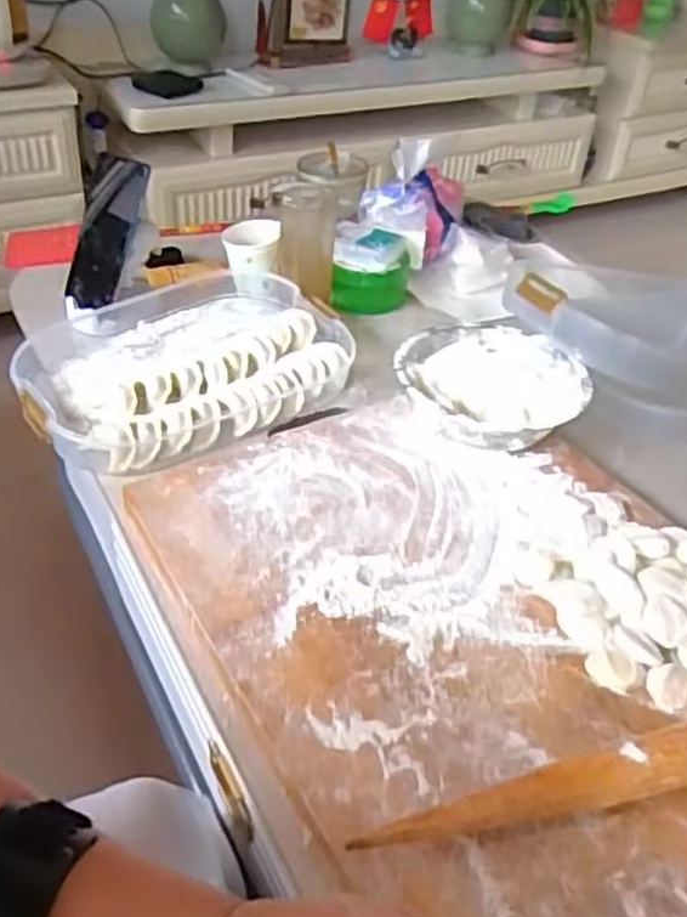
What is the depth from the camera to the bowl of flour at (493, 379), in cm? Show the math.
Opposite edges: (399, 384), (593, 384)
True span parallel to the image plane: about 17.1 cm
Apparent span = 593 - 399 = 194 px
Focal length: about 830 px
Depth = focal length * true span / apparent span = 830 * 17.1 / 194 = 73.2 cm
